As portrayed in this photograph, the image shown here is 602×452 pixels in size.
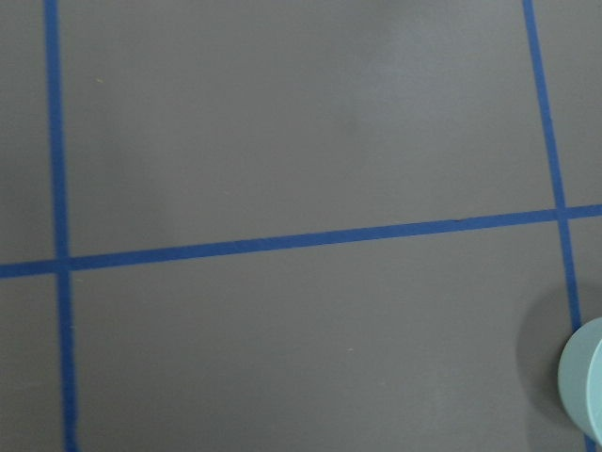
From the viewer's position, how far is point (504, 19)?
377mm

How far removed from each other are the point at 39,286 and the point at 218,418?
160 mm

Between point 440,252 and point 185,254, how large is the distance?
0.660ft

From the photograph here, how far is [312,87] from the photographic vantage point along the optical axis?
34.9cm

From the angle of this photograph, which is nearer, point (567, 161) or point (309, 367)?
point (309, 367)

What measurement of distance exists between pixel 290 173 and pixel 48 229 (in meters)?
0.181

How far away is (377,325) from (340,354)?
37 millimetres

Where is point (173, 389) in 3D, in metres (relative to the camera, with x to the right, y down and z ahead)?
(-0.093, 0.118, 0.319)

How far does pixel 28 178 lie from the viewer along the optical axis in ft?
1.036

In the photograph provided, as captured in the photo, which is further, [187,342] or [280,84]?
[280,84]

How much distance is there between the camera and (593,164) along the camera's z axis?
0.379 m

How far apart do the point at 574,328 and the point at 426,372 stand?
13.5 centimetres

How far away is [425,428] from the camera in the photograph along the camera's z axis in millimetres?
342

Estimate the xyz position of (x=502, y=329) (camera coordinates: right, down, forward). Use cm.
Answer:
(16.5, 8.3, 35.7)

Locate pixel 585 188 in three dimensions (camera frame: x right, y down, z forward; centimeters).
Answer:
(24.6, -3.4, 37.6)

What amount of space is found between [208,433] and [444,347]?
0.193 meters

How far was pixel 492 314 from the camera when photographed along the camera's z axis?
1.169ft

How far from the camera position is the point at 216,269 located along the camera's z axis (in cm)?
32.9

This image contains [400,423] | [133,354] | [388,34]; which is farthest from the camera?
[388,34]

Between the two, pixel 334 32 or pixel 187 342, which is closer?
pixel 187 342

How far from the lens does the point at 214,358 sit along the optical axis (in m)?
0.324

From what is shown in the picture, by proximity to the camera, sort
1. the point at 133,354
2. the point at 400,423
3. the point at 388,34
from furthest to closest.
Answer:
1. the point at 388,34
2. the point at 400,423
3. the point at 133,354

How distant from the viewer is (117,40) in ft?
1.087
